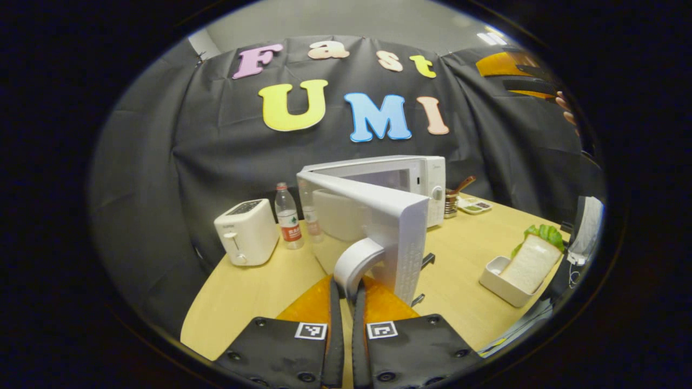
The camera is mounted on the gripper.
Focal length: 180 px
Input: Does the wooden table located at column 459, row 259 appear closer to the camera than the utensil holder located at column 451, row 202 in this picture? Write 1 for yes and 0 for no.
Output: 1
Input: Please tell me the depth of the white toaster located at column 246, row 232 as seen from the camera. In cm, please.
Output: 40.6
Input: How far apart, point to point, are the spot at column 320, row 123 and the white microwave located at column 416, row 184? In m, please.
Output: 0.562
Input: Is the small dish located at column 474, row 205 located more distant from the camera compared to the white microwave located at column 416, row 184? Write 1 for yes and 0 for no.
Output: 1
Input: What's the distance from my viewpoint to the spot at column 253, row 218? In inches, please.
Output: 17.1
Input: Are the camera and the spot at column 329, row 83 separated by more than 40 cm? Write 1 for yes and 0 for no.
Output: 1
